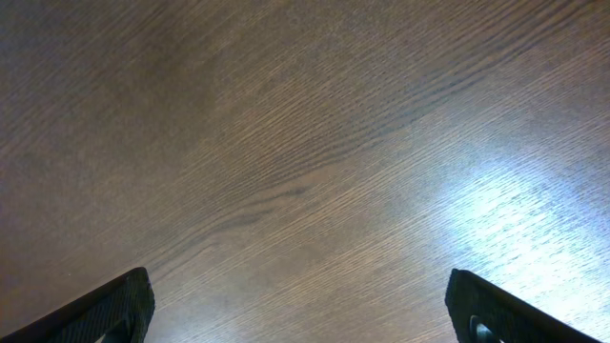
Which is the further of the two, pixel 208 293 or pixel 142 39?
pixel 208 293

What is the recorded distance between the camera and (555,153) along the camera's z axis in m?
0.247

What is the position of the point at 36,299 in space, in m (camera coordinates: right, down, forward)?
(-0.276, 0.135, 0.319)

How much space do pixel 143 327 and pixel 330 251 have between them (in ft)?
0.677

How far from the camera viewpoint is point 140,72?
0.844 feet

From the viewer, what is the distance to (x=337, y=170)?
0.263 metres

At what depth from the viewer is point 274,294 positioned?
29.6cm

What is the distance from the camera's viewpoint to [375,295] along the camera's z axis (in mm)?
288

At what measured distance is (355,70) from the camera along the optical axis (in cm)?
24.4

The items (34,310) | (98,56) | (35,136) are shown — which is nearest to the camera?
(98,56)

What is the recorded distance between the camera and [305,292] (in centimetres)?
29.3

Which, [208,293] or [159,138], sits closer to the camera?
[159,138]

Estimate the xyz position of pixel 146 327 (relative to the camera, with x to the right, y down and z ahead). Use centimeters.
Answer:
(-4.7, 4.7, 9.2)

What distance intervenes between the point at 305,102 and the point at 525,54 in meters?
0.171

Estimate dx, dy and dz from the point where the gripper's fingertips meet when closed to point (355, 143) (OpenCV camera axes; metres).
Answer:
(0.044, -0.057, 0.162)

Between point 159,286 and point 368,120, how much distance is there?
254 mm

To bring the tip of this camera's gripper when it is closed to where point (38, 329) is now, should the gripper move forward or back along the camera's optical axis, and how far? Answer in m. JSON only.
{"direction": "back", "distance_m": 0.036}

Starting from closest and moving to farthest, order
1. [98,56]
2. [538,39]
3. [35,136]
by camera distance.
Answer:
[538,39], [98,56], [35,136]

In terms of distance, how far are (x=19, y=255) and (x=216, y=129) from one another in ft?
0.812

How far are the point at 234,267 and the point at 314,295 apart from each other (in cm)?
8.0

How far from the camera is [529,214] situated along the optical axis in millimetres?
259

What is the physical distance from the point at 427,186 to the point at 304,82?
13.4cm

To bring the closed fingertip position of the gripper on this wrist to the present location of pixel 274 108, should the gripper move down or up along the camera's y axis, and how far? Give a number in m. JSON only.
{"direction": "up", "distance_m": 0.086}

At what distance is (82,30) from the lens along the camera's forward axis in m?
0.253

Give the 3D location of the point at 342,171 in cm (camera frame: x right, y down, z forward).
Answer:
(3.4, 0.1, 26.3)

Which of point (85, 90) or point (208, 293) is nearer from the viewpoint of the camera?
point (85, 90)

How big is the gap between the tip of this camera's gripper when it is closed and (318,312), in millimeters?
227
